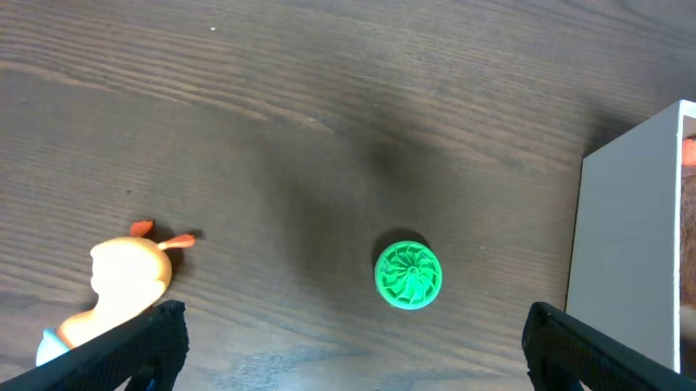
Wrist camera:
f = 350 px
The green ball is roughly 5.1cm across.
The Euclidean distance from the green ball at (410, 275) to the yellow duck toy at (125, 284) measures 20.6cm.
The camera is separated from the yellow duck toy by 24.9cm.
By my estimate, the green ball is 26.7cm from the camera.
